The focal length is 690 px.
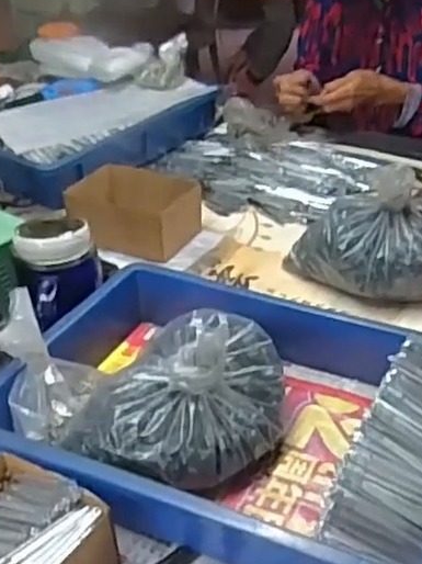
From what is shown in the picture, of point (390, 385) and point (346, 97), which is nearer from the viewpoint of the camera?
point (390, 385)

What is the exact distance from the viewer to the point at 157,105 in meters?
1.15

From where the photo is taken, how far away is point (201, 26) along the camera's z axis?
267.2 cm

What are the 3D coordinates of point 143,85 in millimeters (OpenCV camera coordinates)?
(-108, -319, 1185)

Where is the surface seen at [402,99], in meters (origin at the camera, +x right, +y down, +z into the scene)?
(0.342, -0.323, 1.240)

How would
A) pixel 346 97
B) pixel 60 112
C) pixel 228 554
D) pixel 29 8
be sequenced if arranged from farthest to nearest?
pixel 29 8 > pixel 346 97 > pixel 60 112 > pixel 228 554

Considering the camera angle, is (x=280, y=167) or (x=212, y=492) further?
(x=280, y=167)

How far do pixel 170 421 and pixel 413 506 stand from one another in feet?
0.69

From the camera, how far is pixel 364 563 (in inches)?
17.80

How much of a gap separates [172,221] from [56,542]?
49.2cm

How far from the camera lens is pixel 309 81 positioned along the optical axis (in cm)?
124.8

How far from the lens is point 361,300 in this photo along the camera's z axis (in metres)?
0.82

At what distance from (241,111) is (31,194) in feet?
1.24

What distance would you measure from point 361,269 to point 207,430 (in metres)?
0.31

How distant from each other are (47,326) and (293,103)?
2.222ft

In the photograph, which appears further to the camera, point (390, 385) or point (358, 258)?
point (358, 258)

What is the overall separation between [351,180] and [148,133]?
1.091ft

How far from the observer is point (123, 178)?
1010 mm

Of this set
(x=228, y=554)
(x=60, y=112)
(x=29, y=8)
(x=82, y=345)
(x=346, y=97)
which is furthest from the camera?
(x=29, y=8)

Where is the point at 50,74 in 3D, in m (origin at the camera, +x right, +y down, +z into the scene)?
(-0.267, -0.348, 1.244)

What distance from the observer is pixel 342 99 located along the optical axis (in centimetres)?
118.4

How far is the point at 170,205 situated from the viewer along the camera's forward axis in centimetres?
89.6

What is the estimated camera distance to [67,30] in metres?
1.31
